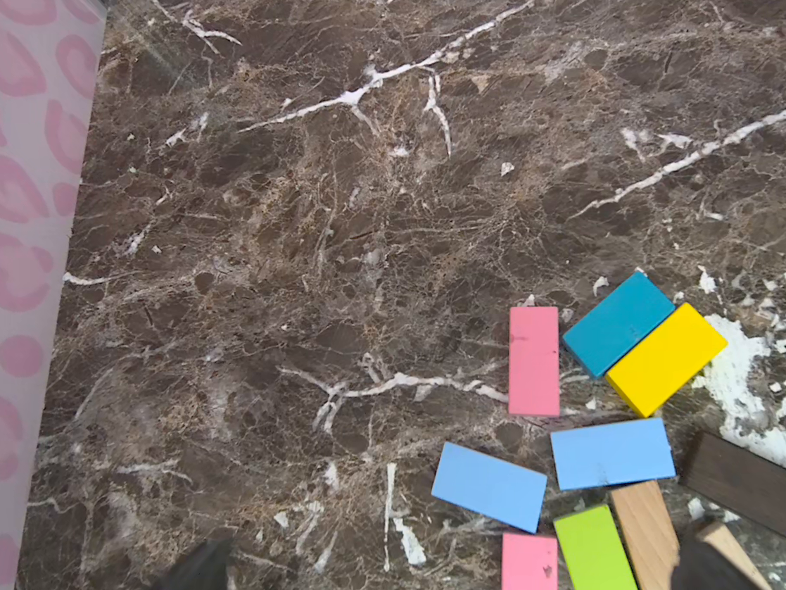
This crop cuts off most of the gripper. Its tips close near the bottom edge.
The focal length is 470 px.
1. From the camera, how far is the light blue block at 616,453?
A) 145 mm
B) 778 mm
C) 253 mm
D) 444 mm
C
2. Say whether the arm needs to shift left or right to align with the pink block at 528,550.
A) left
B) right
B
3. Quick one: depth of the green block at 588,538?
A) 1950 mm
B) 244 mm
C) 975 mm
D) 488 mm
B
4. Which way, and how far, should the hand shift sideways to be centered on the green block at 588,538?
A) right 72 mm
B) left 72 mm
A
5. Lateral offset, tool tip to the light blue block at 616,453?
A) left 89 mm
B) right 89 mm
B
